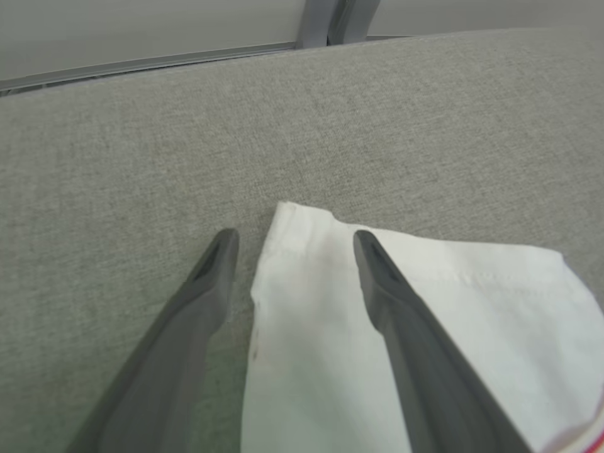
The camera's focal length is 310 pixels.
How far is pixel (295, 221) located from pixel (582, 346)?
a: 0.611 meters
b: 0.128 meters
c: 0.280 meters
b: 0.128 meters
How far is pixel (337, 357) located from pixel (341, 156)?
a: 0.084 meters
b: 0.371 meters
c: 0.040 meters
d: 0.177 meters
a: 0.084 meters
How far is pixel (104, 283) located from pixel (483, 338)?
a: 0.227 meters
b: 0.147 meters
b: 0.147 meters
Quick one: depth of pixel (337, 357)?
a: 0.054 meters
b: 0.115 meters
c: 0.025 meters
d: 0.012 meters
b: 0.115 meters
What's the z-distance of pixel (483, 338) from the camera?
a: 0.207 meters
b: 0.070 meters
c: 0.121 meters
d: 0.356 meters
c: 0.121 meters
is the camera less than 0.3 meters away from pixel (489, 307)
a: No
b: Yes
b: Yes
Work out which of pixel (104, 283) and pixel (341, 156) is closer to the camera.
a: pixel (104, 283)
b: pixel (341, 156)
a: pixel (104, 283)
